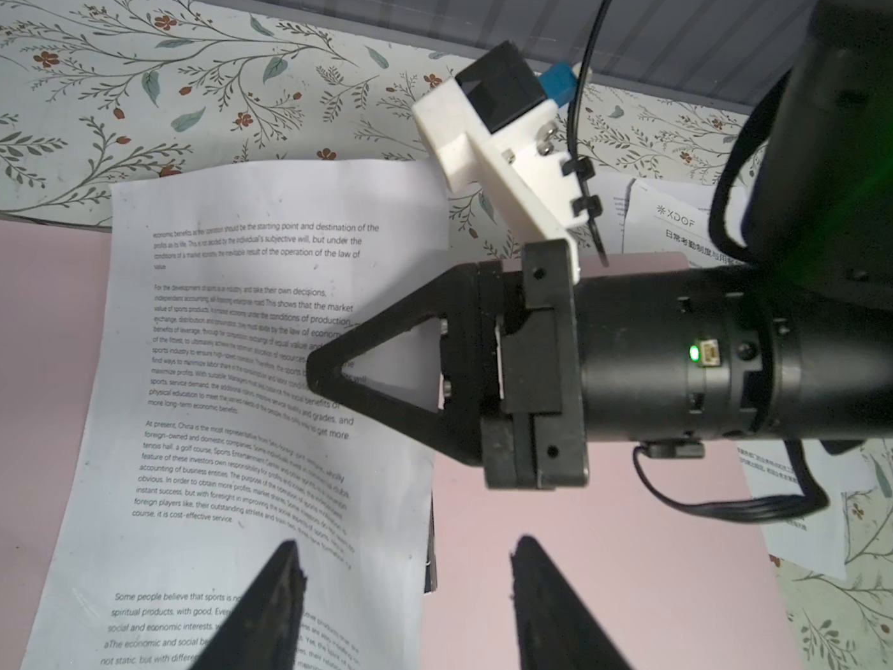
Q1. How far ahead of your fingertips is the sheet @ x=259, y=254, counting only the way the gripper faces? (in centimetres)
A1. About 13.0 cm along the axis.

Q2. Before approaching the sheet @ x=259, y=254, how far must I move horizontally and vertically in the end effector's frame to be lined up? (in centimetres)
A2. Shift 6.6 cm left and 2.2 cm up.

